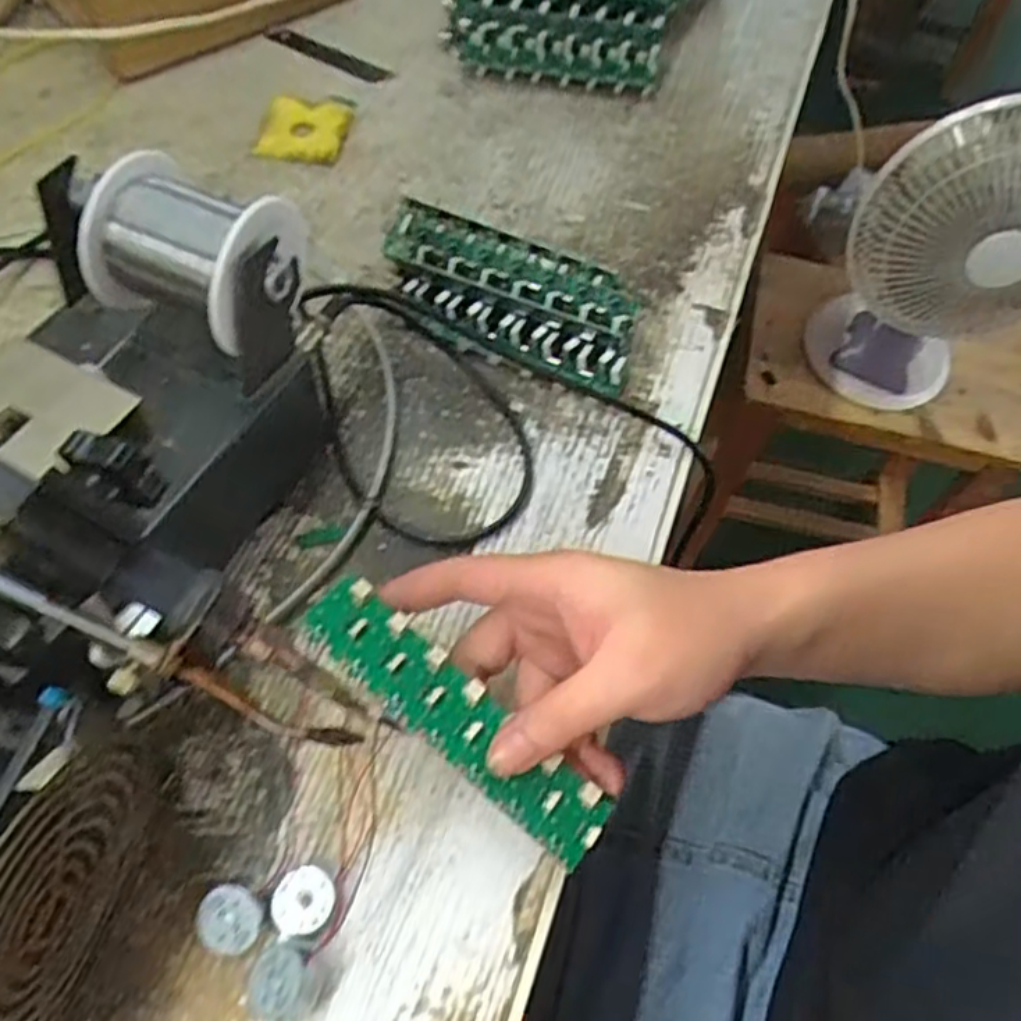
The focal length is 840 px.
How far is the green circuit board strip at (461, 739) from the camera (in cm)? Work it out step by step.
Opposite edges: (320, 596), (596, 843)
True span ≈ 14.2 cm
Span in pixels = √((596 − 320)² + (843 − 596)²) = 370 px
Depth = focal length × true span ÷ span in pixels = 840 × 14.2 ÷ 370 = 32.2 cm
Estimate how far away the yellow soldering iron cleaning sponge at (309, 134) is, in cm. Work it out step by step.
Opposite edges: (259, 130), (349, 130)
True span ≈ 6.1 cm
Span in pixels = 349 − 259 = 90 px
Depth = focal length × true span ÷ span in pixels = 840 × 6.1 ÷ 90 = 56.9 cm
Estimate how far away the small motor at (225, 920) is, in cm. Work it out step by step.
Opposite edges: (229, 883), (229, 957)
True span ≈ 2.8 cm
Span in pixels = 957 − 883 = 74 px
Depth = focal length × true span ÷ span in pixels = 840 × 2.8 ÷ 74 = 31.8 cm
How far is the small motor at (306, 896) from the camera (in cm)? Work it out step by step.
Opposite edges: (304, 864), (304, 936)
True span ≈ 2.8 cm
Span in pixels = 936 − 864 = 72 px
Depth = focal length × true span ÷ span in pixels = 840 × 2.8 ÷ 72 = 32.7 cm
